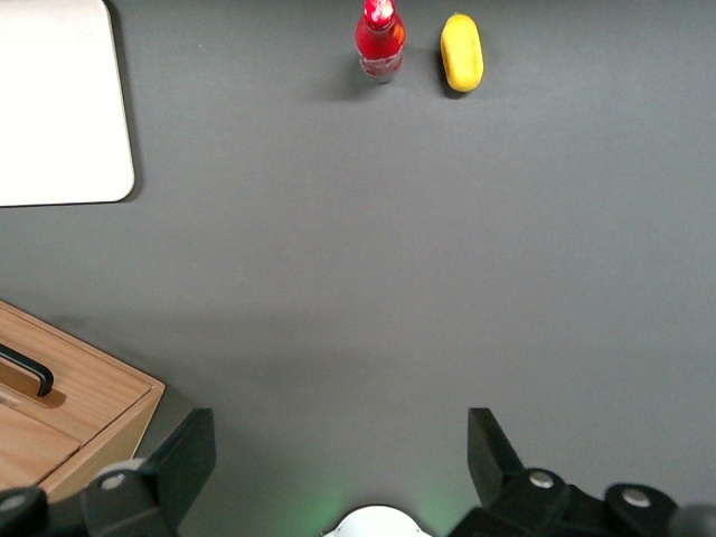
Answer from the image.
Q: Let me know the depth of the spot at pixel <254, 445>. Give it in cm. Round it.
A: 66
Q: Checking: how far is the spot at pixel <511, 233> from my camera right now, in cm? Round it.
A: 59
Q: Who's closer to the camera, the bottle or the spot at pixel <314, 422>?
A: bottle
